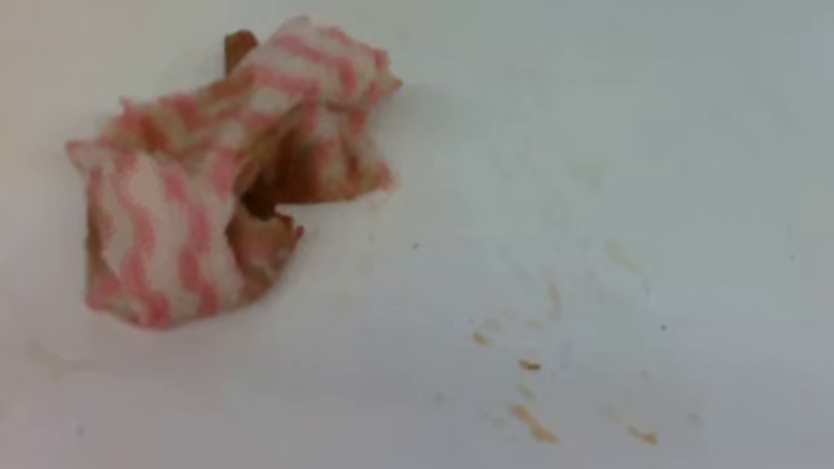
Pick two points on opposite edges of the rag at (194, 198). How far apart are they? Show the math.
True size ~ 10.7 cm
Opposite edges: (85, 270), (390, 71)
Size in the image = sqrt((390 - 85)**2 + (270 - 71)**2) = 364 px
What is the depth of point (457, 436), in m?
0.305
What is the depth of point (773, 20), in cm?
48.3
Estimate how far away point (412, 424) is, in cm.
30.5
